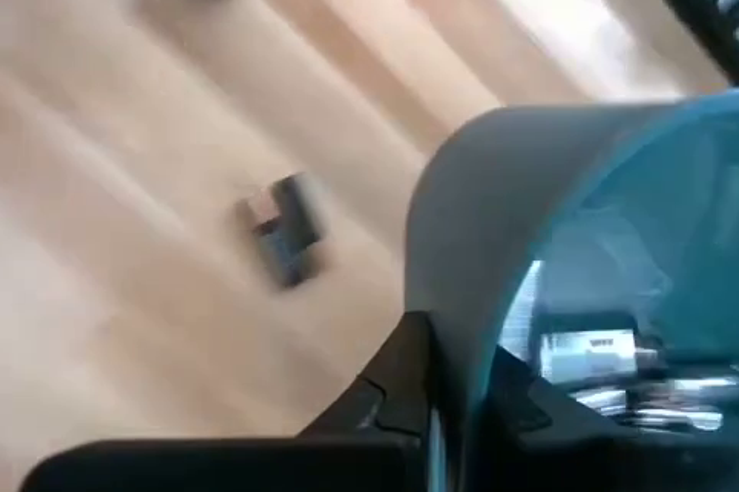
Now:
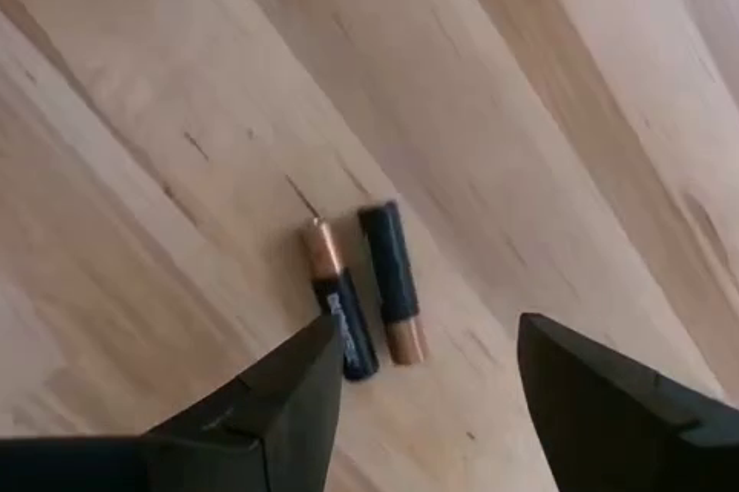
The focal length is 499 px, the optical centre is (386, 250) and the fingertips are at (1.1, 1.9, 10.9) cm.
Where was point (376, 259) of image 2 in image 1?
[298, 210]
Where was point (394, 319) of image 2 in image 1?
[310, 243]
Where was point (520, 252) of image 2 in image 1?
[385, 193]
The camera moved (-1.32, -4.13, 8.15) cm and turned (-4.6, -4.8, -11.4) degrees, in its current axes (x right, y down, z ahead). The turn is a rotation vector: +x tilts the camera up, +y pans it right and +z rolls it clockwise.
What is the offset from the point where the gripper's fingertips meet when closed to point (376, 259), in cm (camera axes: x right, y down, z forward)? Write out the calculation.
Match in image 1: (298, 210)
Lens distortion: small
With the camera's turn undone = (298, 210) rotated by (4.6, 4.8, 11.4) degrees = (353, 158)
Parallax in y = 158 - 259 = -101 px
Pixels from centre = 158 - 250 = -92 px
Depth = (focal length × move down - pixels from centre × move ahead) / parallax = (499 × (-4.13) - (-92) × 8.15) / (-101) = (-2060.87 - (-749.8)) / (-101) = -1311.07 / (-101) = 13.0 cm
Right of the camera = (x - centre x) × depth / focal length = (376 - 386) × 13.0 / 499 = -0.3 cm
Down from the camera = (y - centre y) × depth / focal length = (259 - 250) × 13.0 / 499 = 0.2 cm
Offset = (right, down, depth) - fingertips = (-0.3, 0.2, 13.0) - (1.1, 1.9, 10.9) = (-1.4, -1.7, 2.1) cm
Between the fingers? no
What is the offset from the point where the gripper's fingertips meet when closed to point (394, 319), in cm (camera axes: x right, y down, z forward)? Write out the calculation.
Match in image 1: (310, 243)
Lens distortion: small
With the camera's turn undone = (310, 243) rotated by (4.6, 4.8, 11.4) degrees = (359, 193)
Parallax in y = 193 - 319 = -126 px
Pixels from centre = 193 - 250 = -57 px
Depth = (focal length × move down - pixels from centre × move ahead) / parallax = (499 × (-4.13) - (-57) × 8.15) / (-126) = (-2060.87 - (-464.55)) / (-126) = -1596.32 / (-126) = 12.7 cm
Right of the camera = (x - centre x) × depth / focal length = (394 - 386) × 12.7 / 499 = 0.2 cm
Down from the camera = (y - centre y) × depth / focal length = (319 - 250) × 12.7 / 499 = 1.8 cm
Offset = (right, down, depth) - fingertips = (0.2, 1.8, 12.7) - (1.1, 1.9, 10.9) = (-0.9, -0.1, 1.8) cm
Between the fingers? no
